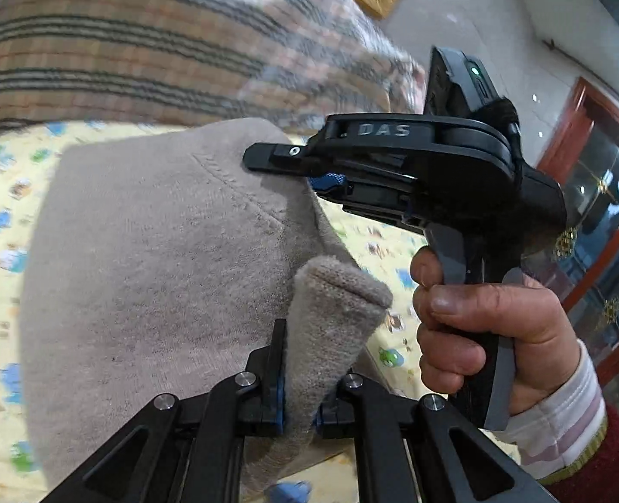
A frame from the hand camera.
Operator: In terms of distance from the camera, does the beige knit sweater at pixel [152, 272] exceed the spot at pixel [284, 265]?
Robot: No.
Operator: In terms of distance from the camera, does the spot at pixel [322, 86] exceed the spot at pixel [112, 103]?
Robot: Yes.
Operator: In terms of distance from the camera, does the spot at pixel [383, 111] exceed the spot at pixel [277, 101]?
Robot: Yes.
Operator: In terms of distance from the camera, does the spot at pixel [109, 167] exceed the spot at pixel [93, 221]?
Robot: Yes.
